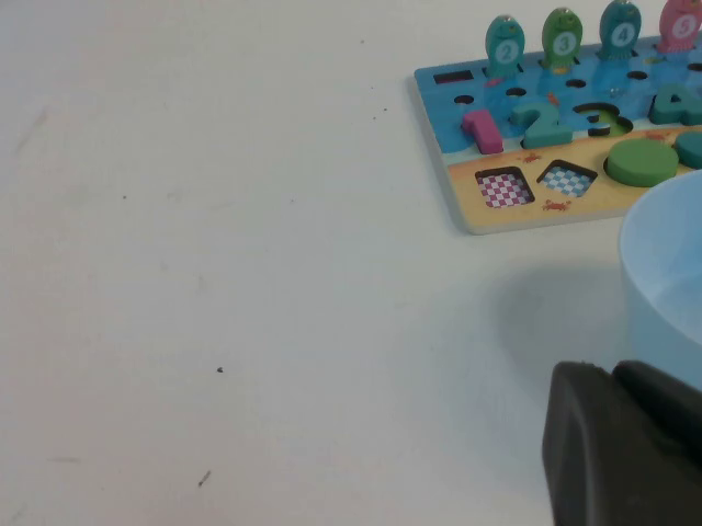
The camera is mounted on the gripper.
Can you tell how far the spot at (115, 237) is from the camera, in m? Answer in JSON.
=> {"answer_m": 0.366}
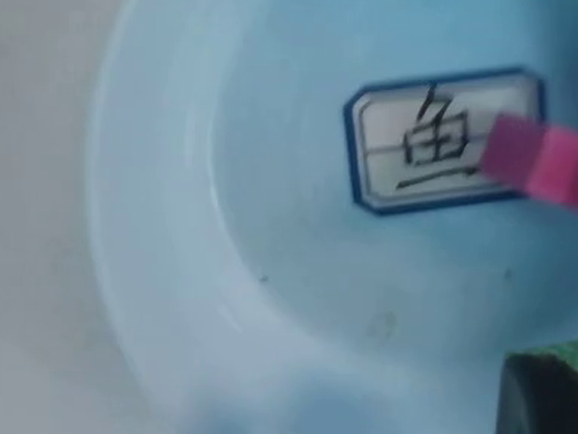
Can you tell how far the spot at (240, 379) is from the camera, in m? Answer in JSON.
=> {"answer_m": 0.166}
